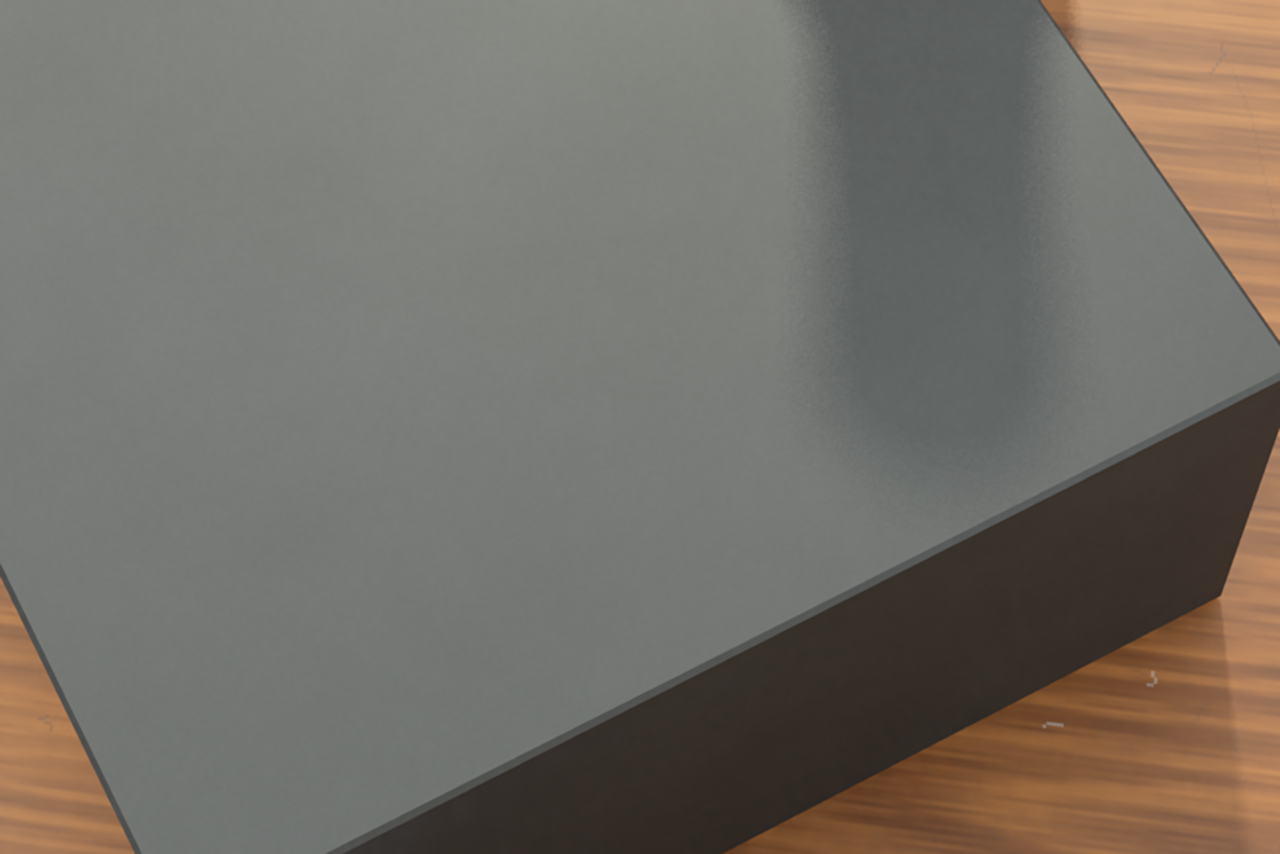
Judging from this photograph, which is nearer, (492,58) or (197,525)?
(197,525)

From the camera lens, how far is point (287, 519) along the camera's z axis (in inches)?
17.48

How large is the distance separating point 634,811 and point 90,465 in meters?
0.091

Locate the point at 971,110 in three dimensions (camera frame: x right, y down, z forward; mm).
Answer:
(47, -45, 470)

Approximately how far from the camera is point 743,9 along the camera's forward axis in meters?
0.478

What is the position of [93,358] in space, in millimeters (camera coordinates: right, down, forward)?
(-76, -9, 455)

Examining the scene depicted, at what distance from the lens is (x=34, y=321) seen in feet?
1.503

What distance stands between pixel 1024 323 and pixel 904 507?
3.3 cm

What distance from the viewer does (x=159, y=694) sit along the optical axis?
433 millimetres

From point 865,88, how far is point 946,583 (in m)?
0.073

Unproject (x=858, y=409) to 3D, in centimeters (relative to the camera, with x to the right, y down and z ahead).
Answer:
(3.0, -0.2, 44.9)

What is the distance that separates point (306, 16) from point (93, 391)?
0.218 feet

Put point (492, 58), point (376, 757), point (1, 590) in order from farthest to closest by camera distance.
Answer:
1. point (1, 590)
2. point (492, 58)
3. point (376, 757)

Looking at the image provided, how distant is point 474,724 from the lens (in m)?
0.430

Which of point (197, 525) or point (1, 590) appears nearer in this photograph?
point (197, 525)

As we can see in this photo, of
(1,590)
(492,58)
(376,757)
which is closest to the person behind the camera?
(376,757)

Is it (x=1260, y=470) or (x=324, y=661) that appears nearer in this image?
(x=324, y=661)

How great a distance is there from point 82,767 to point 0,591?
34mm

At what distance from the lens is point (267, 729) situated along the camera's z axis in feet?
1.413

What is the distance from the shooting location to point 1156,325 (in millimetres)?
454

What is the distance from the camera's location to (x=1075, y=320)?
1.492ft

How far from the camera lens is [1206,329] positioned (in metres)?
0.454
